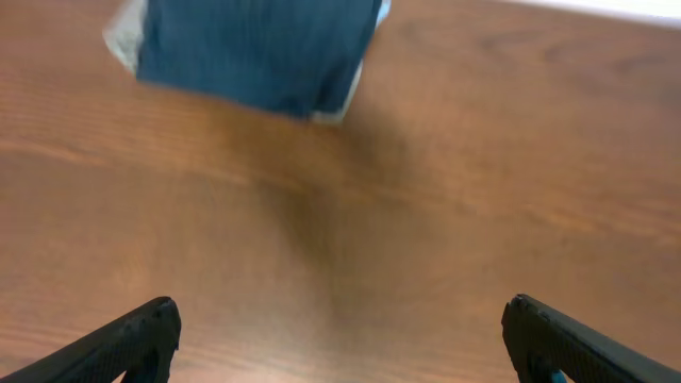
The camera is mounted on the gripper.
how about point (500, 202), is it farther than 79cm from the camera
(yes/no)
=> no
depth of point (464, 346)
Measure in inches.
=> ~13in
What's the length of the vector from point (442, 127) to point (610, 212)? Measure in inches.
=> ~9in
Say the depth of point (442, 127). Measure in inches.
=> ~17in
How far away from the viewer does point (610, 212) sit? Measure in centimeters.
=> ~41cm
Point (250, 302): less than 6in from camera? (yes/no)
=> no
